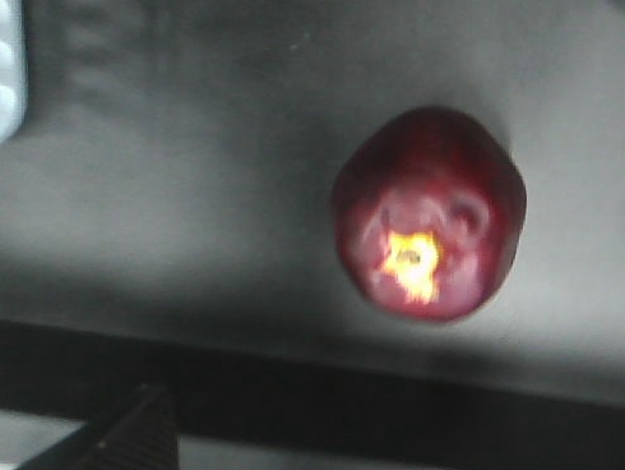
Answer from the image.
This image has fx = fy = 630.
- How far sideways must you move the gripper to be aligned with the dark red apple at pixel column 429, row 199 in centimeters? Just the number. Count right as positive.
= +0.9
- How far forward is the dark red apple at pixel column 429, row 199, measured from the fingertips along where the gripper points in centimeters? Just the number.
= 9.9
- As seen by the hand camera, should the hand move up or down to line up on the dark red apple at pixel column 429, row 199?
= up
